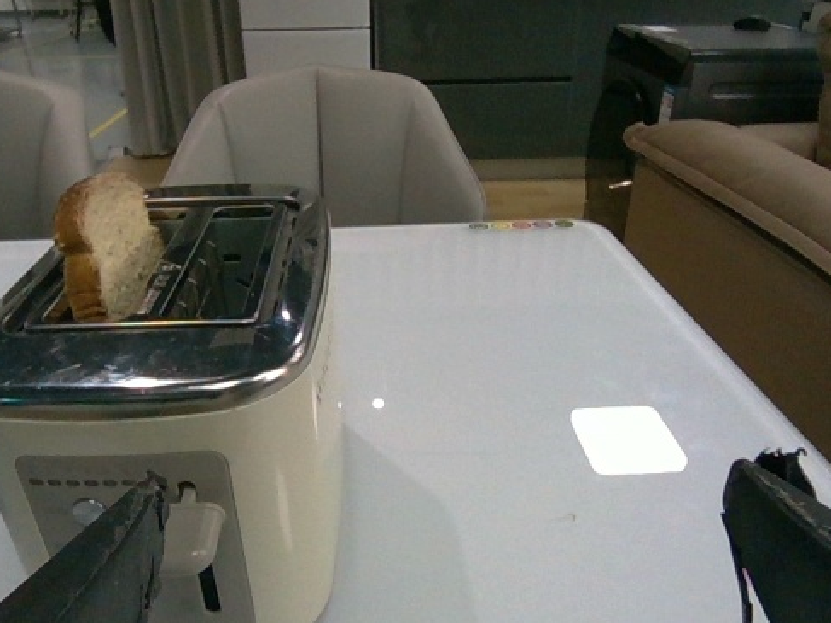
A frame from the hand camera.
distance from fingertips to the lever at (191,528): 18.0 cm
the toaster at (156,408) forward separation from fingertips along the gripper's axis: 12.7 cm
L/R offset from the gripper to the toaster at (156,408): Left: 8.4 cm
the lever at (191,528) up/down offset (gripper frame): Down: 12.4 cm
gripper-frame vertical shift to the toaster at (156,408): Down: 8.1 cm
